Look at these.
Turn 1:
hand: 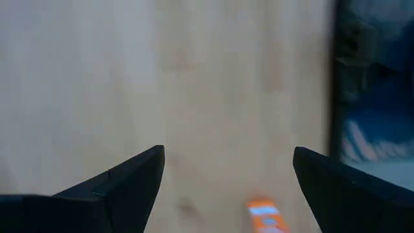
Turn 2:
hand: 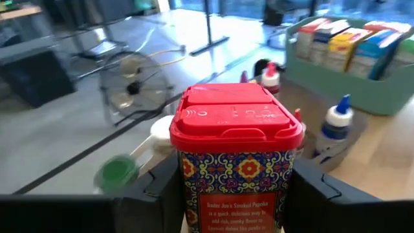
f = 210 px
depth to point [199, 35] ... 130.9 in.
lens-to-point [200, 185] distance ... 2.9 in.
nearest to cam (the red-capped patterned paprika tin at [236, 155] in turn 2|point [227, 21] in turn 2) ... The red-capped patterned paprika tin at [236, 155] in turn 2.
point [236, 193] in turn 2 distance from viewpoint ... 3.0 in.
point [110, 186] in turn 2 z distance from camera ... 8.2 in.
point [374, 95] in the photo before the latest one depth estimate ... 11.6 in.
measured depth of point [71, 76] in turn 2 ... 98.2 in.
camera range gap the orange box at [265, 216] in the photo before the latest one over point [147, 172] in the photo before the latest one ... 8.1 in.
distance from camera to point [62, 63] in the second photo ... 87.7 in.
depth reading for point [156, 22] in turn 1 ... 10.6 in.
